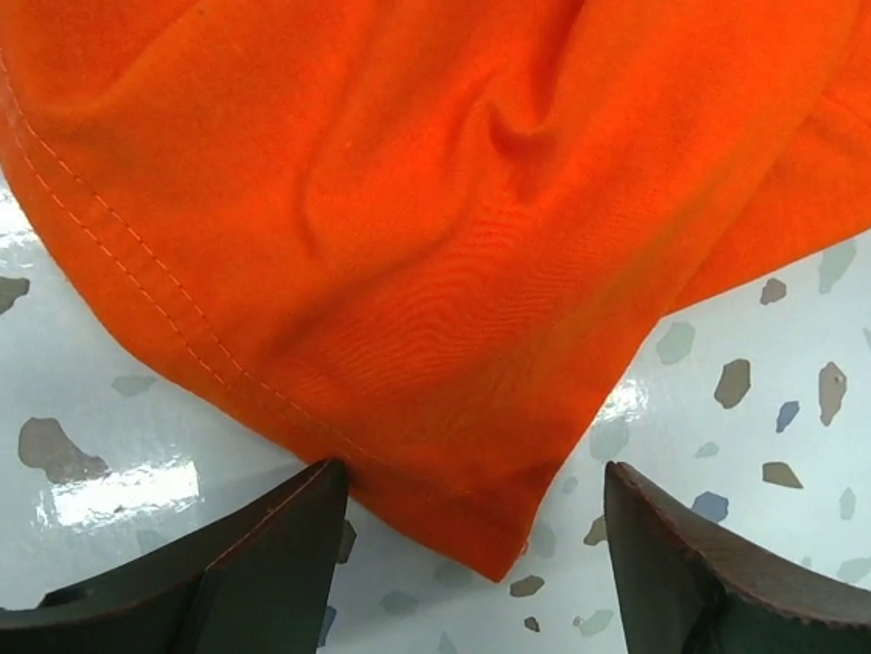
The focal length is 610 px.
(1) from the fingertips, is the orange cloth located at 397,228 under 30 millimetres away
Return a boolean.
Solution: False
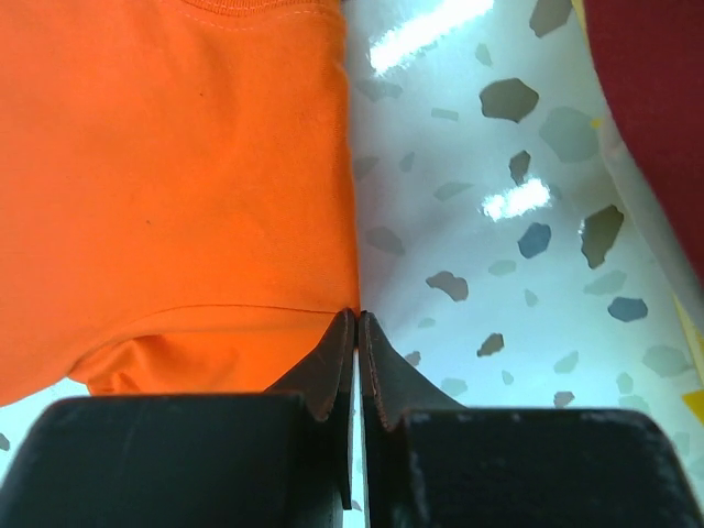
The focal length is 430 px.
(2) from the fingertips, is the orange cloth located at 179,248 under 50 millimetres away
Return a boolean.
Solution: False
